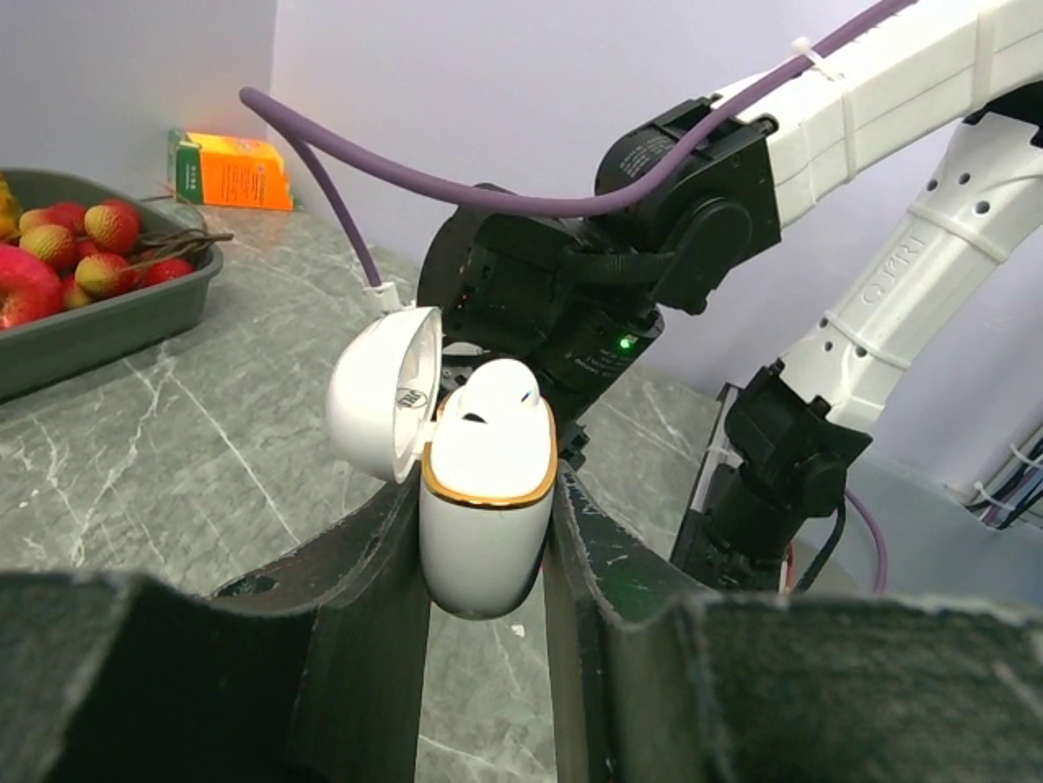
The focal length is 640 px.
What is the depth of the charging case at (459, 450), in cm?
11.5
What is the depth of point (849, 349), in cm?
40.7
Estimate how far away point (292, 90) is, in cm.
84.9
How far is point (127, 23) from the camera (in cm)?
68.0
